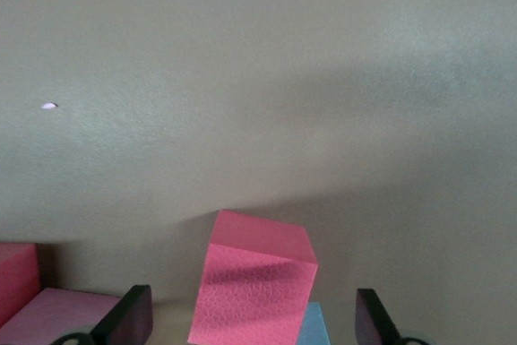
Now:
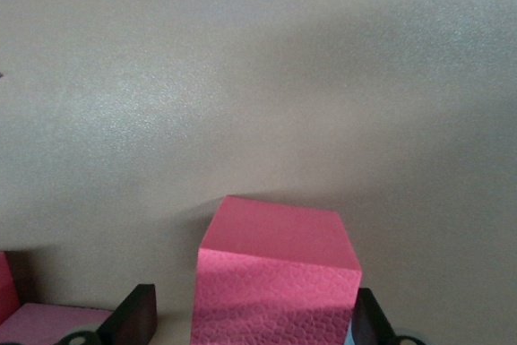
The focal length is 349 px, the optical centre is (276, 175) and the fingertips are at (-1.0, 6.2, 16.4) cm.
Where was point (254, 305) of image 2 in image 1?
[242, 286]
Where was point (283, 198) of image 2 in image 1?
[266, 212]
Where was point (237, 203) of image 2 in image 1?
[230, 215]
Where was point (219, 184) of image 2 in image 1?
[216, 199]
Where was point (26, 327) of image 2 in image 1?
[45, 308]
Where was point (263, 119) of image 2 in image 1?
[256, 150]
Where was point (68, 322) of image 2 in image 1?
[81, 305]
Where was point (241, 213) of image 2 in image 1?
[234, 223]
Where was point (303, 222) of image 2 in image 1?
[279, 231]
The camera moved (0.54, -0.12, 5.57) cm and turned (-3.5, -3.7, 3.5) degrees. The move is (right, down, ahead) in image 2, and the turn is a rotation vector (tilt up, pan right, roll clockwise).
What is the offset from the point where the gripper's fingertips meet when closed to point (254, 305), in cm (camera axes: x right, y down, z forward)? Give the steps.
In image 1: (242, 286)
Lens distortion: small
With the camera's turn undone = (242, 286) rotated by (3.5, 3.7, -3.5) degrees = (271, 264)
Disparity in y = 264 − 305 = -41 px
Pixels from centre = 264 − 175 = 89 px
Depth = (focal length × move down − pixels from centre × move ahead) ÷ disparity = (349 × (-0.12) − 89 × 5.57) ÷ (-41) = (-41.88 − 495.73) ÷ (-41) = -537.61 ÷ (-41) = 13.1 cm
Right of the camera = (x − centre x) × depth ÷ focal length = (254 − 276) × 13.1 ÷ 349 = -0.8 cm
Down from the camera = (y − centre y) × depth ÷ focal length = (305 − 175) × 13.1 ÷ 349 = 4.9 cm
From the fingertips = (right, down, depth) − fingertips = (-0.8, 4.9, 13.1) − (-1.0, 6.2, 16.4) = (0.2, -1.3, -3.3) cm
Between the fingers? maybe
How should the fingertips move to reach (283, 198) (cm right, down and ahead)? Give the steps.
In image 1: (266, 212)
Lens distortion: small
With the camera's turn undone = (266, 212) rotated by (3.5, 3.7, -3.5) degrees = (290, 190)
Disparity in y = 190 − 198 = -8 px, too small to triangulate
Estimated depth ≈ 17.9 cm
Right of the camera = (x − centre x) × depth ÷ focal length = (283 − 276) × 17.9 ÷ 349 = 0.4 cm
Down from the camera = (y − centre y) × depth ÷ focal length = (198 − 175) × 17.9 ÷ 349 = 1.2 cm
From the fingertips = (right, down, depth) − fingertips = (0.4, 1.2, 17.9) − (-1.0, 6.2, 16.4) = (1.4, -5.0, 1.5) cm
Between the fingers? no
